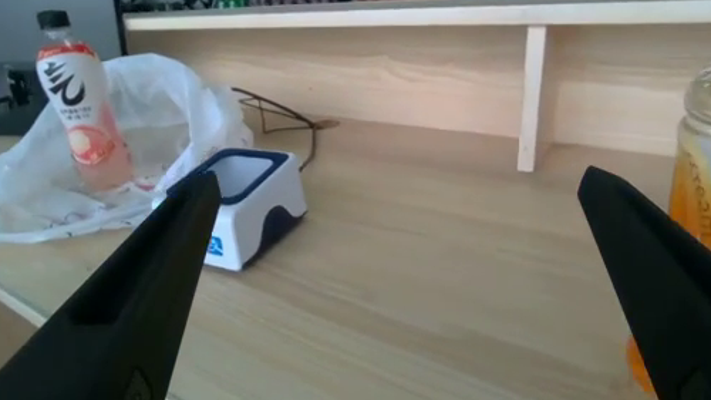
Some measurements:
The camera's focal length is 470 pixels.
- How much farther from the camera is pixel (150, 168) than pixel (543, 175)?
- 151 mm
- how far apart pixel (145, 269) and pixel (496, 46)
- 596 mm
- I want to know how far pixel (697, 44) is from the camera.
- 474 mm
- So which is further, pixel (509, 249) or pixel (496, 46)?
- pixel (496, 46)
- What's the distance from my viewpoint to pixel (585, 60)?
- 546 mm
